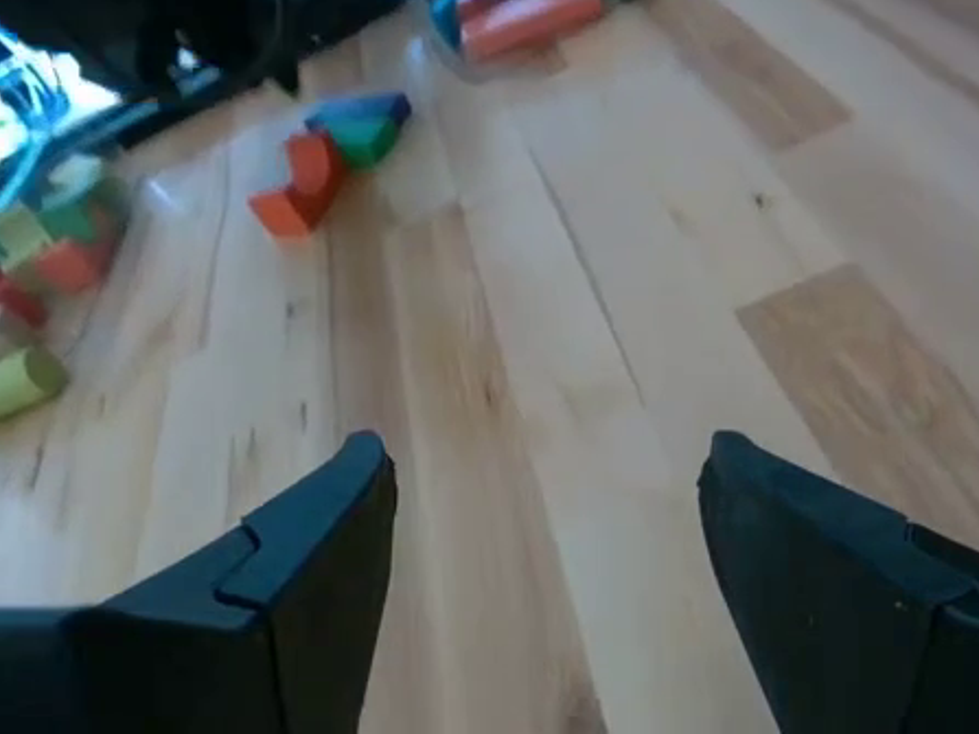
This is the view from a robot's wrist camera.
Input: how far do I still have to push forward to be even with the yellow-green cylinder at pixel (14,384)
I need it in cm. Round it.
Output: ~26 cm.
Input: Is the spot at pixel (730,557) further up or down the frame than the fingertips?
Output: Down.
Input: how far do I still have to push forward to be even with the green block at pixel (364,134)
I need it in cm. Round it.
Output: ~35 cm.
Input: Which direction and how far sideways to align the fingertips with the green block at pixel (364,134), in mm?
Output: Left: 81 mm.
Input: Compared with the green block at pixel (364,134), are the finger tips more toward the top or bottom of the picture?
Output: Bottom.
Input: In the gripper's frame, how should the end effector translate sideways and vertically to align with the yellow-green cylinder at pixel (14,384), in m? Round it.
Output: Left: 0.27 m; down: 0.10 m.
